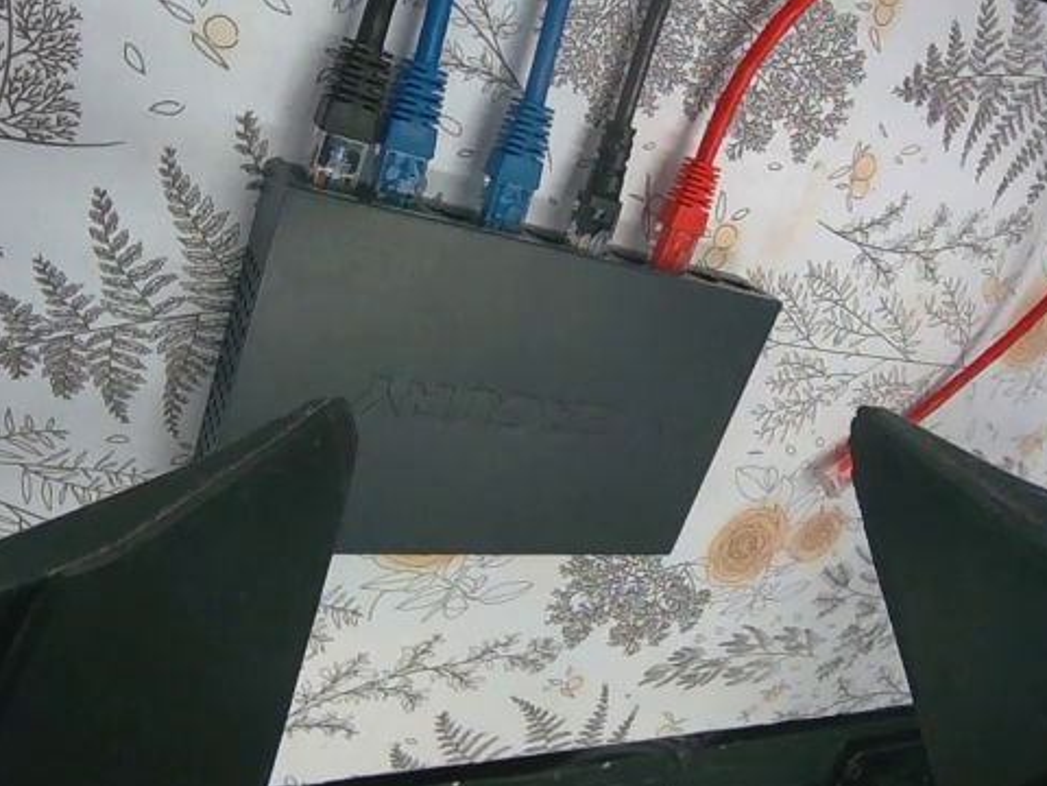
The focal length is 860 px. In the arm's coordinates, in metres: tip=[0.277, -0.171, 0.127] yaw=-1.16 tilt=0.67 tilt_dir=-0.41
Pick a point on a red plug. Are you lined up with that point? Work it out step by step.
Red plug: at (683, 219)
Spot straight below the gripper: (435, 268)
Gap right in the picture ≈ 0.079 m
Gap up in the picture ≈ -0.002 m
Picture right, in the arm's axes = (cos(yaw), sin(yaw)) = (cos(-1.16), sin(-1.16)) = (0.399, -0.917)
Picture up, in the arm's axes = (-sin(yaw), cos(yaw)) = (0.917, 0.399)
Move = gap right · picture right + gap up · picture up = 0.079 · (0.399, -0.917) + (-0.002) · (0.917, 0.399) = (0.030, -0.073) m
New position = tip + move = (0.277, -0.171) + (0.030, -0.073) = (0.307, -0.244) m
Distance to move = √(0.030² + (-0.073)²) = 0.079 m
Lined up (within 0.02 m)? 0.079 ≥ 0.02, so no
